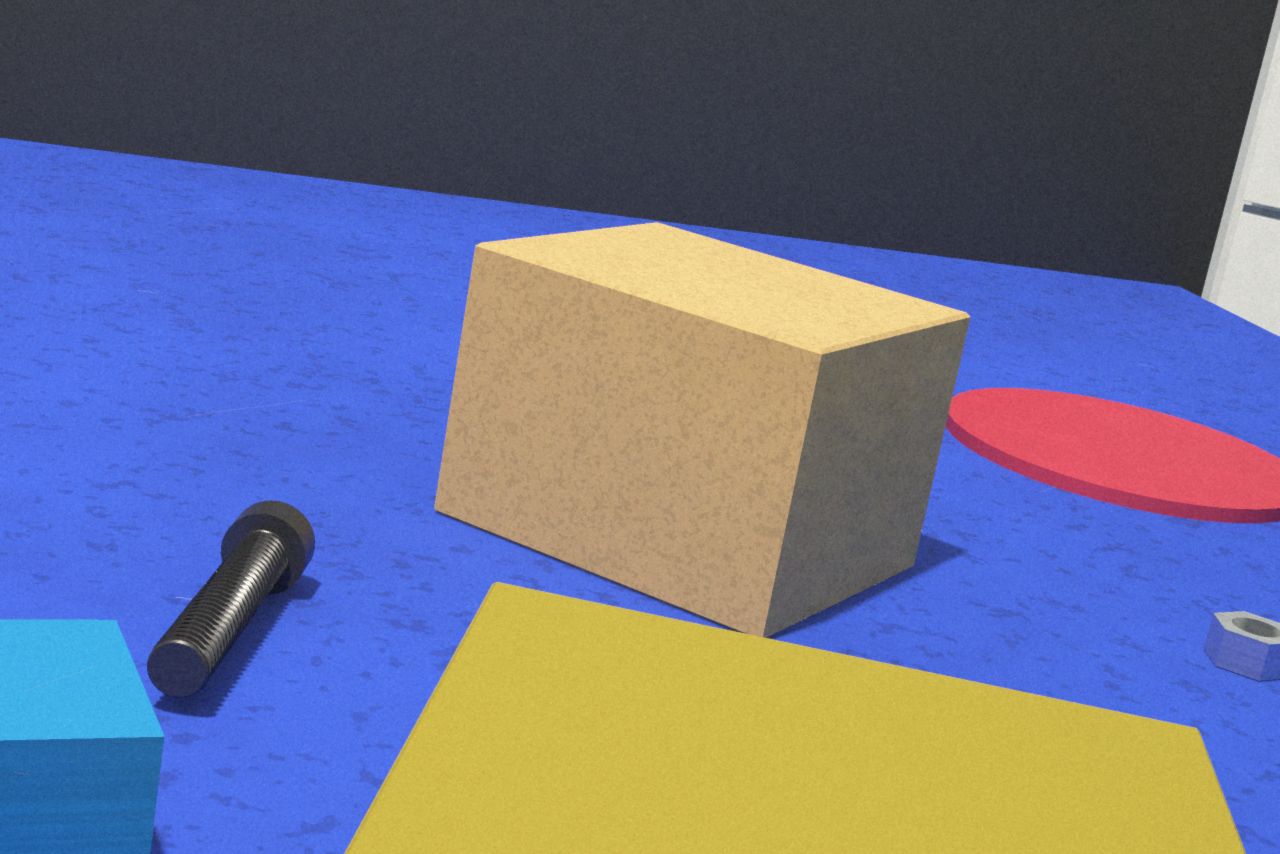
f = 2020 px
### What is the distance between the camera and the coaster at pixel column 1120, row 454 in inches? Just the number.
22.0

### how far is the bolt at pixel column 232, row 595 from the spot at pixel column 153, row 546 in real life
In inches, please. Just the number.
2.0

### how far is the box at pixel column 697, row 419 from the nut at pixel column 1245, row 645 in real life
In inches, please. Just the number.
5.0

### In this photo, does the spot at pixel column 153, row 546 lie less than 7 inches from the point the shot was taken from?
No

